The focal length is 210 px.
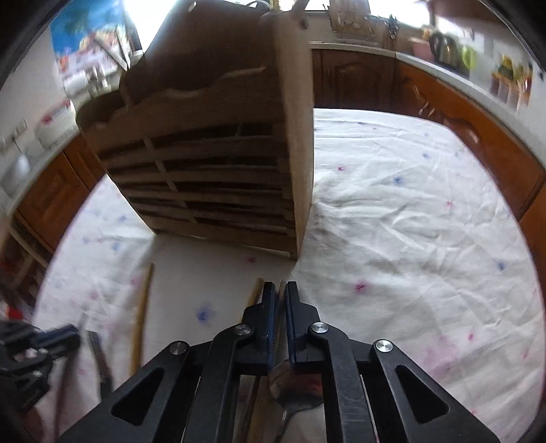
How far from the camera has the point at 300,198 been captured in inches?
4.15

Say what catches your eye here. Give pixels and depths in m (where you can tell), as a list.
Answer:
- thin chopstick (280, 306)
- wooden utensil holder (211, 178): 0.091 m

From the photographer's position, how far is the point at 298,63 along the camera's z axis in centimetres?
6.2

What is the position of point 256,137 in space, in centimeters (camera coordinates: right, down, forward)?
(-0.7, -3.4, 6.9)

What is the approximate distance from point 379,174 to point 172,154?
0.166 metres

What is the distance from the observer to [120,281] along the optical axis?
0.133 meters

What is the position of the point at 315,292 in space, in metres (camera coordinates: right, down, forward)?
(0.022, 0.034, 0.116)

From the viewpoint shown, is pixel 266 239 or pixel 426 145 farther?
pixel 426 145

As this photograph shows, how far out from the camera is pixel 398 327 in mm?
95

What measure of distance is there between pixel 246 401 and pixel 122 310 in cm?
11.1

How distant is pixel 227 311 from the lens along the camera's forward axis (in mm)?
115

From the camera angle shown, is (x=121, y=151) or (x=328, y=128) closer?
(x=121, y=151)

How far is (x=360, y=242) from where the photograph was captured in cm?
13.1

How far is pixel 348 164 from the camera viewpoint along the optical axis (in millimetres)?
181

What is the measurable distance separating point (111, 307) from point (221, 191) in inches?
5.24

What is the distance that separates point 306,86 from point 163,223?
5.22 inches

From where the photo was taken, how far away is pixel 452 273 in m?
0.105

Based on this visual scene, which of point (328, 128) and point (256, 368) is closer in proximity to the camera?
point (256, 368)
